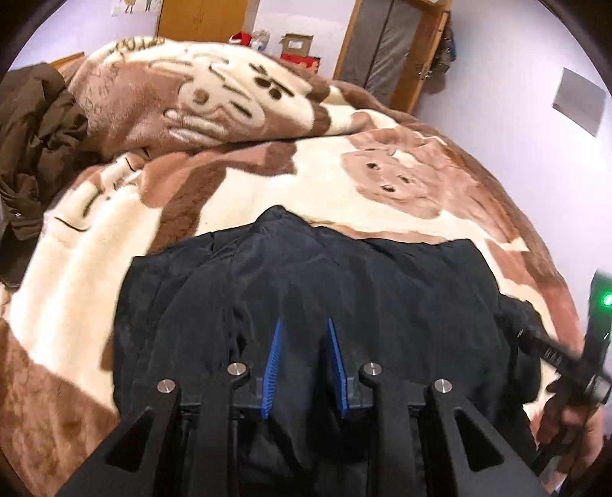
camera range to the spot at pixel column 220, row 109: 36.0 cm
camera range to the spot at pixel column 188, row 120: 33.5 cm
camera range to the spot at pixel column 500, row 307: 19.2 cm
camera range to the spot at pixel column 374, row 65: 195.7 cm
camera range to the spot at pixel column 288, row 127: 46.9 cm
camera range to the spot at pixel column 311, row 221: 32.7 cm
